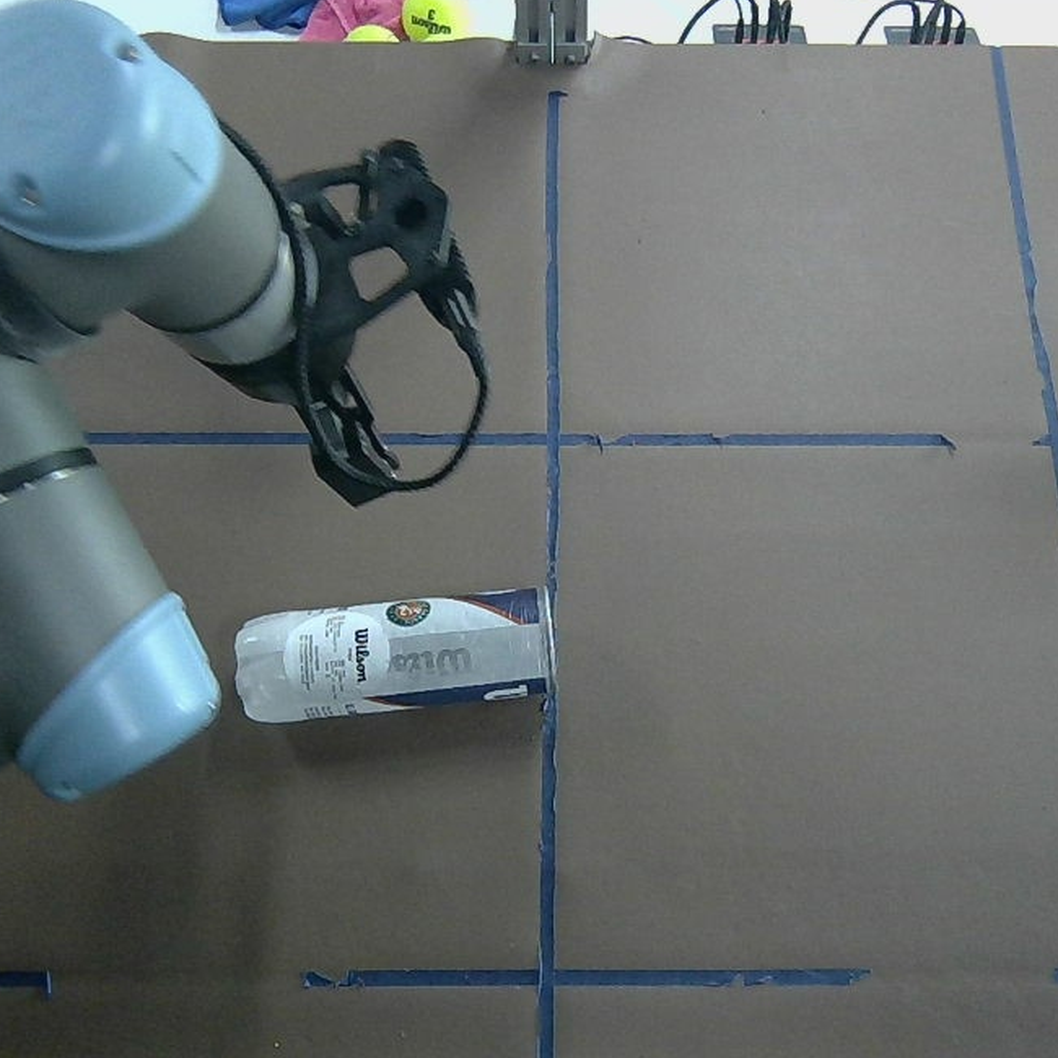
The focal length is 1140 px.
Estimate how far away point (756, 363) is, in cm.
92.8
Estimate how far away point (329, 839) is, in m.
0.79
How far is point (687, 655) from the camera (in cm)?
83.4
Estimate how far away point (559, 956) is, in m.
0.76
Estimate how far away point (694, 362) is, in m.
0.93
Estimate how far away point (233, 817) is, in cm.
79.1
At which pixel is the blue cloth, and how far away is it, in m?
(285, 10), 1.168 m
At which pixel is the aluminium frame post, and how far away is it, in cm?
(549, 26), 99.0 cm
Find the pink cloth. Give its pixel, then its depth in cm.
(339, 12), 115.8 cm
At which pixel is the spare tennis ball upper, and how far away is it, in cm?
(427, 15), 112.2 cm
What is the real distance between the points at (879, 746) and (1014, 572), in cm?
17.5
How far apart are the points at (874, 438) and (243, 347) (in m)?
0.56
